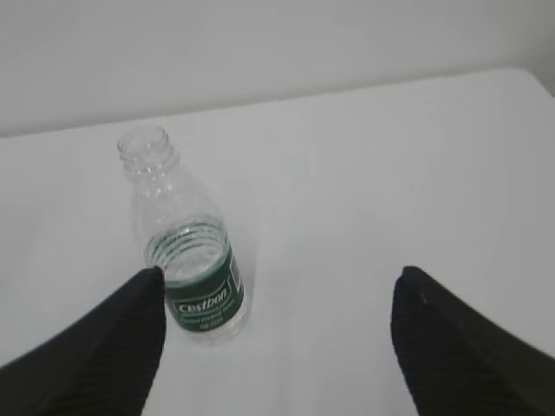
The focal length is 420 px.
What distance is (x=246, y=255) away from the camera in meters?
0.377

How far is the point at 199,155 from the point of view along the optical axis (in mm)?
501

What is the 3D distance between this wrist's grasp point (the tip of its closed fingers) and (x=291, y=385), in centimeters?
19.6

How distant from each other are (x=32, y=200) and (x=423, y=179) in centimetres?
43.8

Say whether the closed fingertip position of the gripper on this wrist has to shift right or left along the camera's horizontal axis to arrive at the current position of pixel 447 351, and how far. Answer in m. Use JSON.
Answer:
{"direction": "right", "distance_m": 0.035}

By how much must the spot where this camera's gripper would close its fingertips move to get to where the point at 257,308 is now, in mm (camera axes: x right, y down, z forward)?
(-16, 66, 214)

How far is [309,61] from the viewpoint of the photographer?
21.57 inches

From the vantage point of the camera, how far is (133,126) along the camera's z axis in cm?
58.4

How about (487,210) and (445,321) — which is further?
(487,210)

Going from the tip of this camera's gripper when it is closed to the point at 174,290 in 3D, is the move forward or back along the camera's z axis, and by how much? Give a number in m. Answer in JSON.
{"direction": "forward", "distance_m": 0.148}

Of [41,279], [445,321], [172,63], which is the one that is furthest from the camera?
[172,63]

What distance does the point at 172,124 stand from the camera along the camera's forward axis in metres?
0.566

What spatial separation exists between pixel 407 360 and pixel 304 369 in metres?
0.202

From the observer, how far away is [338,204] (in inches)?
15.73

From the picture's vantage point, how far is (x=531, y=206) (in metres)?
0.353

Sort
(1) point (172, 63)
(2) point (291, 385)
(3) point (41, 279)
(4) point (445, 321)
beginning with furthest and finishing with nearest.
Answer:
(1) point (172, 63) > (3) point (41, 279) > (2) point (291, 385) > (4) point (445, 321)

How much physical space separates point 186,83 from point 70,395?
53.8 cm

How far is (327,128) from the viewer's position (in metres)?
0.490

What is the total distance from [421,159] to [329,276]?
0.526 feet

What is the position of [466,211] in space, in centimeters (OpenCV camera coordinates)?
(15.8, 1.6, 36.3)

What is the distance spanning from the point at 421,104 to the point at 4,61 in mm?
515

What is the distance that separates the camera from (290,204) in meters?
0.413

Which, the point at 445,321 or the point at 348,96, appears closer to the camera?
the point at 445,321

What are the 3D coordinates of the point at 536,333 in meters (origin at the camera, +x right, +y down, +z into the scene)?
(0.167, 0.092, 0.280)

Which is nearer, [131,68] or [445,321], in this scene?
[445,321]

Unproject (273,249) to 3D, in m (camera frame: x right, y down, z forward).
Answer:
(-0.005, 0.051, 0.376)

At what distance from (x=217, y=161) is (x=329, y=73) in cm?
19.7
